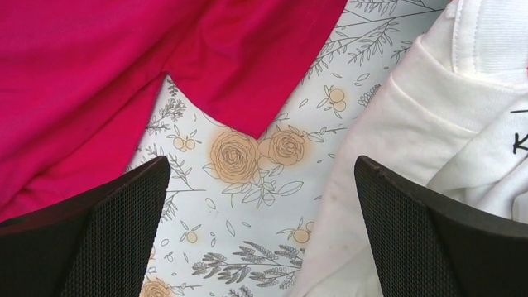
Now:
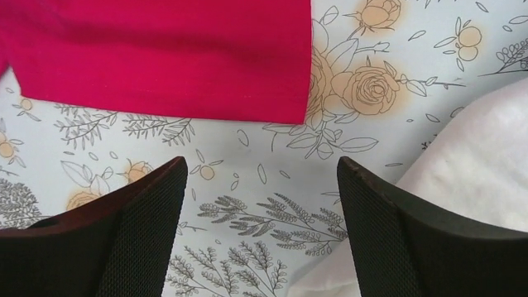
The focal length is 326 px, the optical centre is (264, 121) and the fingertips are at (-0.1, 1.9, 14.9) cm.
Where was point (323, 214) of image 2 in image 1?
[282, 250]
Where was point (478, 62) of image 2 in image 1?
[349, 110]
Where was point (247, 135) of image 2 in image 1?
[212, 200]
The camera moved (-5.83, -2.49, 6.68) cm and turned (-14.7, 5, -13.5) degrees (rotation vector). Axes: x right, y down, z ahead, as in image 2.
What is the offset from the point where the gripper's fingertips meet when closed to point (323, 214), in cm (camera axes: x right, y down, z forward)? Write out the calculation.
Same point in image 1: (282, 250)
Lens distortion: small
With the camera's turn undone = (282, 250) rotated by (14.7, -5, 13.5) degrees = (234, 159)
Shift in x = 234 - 323 = -89 px
Pixels from centre = 234 - 264 = -30 px
Depth = (focal length · move right - pixels from centre · move ahead) / shift = (326 · (-5.83) - (-30) · 6.68) / (-89) = (-1900.58 - (-200.4)) / (-89) = -1700.18 / (-89) = 19.1 cm
Right of the camera = (x - centre x) · depth / focal length = (323 - 264) · 19.1 / 326 = 3.5 cm
Down from the camera = (y - centre y) · depth / focal length = (214 - 121) · 19.1 / 326 = 5.4 cm
From the fingertips = (right, down, depth) - fingertips = (3.5, 5.4, 19.1) - (-0.1, 1.9, 14.9) = (3.6, 3.5, 4.2) cm
Would closing now pinch that exact spot? no
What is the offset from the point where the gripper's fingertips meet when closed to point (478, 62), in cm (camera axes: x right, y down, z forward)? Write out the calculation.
Same point in image 1: (349, 110)
Lens distortion: small
With the camera's turn undone = (349, 110) rotated by (14.7, -5, 13.5) degrees = (332, 43)
Shift in x = 332 - 478 = -146 px
Pixels from centre = 332 - 264 = 68 px
Depth = (focal length · move right - pixels from centre · move ahead) / shift = (326 · (-5.83) - 68 · 6.68) / (-146) = (-1900.58 - 454.24) / (-146) = -2354.82 / (-146) = 16.1 cm
Right of the camera ≈ 10.7 cm
Down from the camera ≈ -3.0 cm
From the fingertips = (right, down, depth) - fingertips = (10.7, -3.0, 16.1) - (-0.1, 1.9, 14.9) = (10.8, -4.9, 1.2) cm
Would closing now pinch that exact spot? no
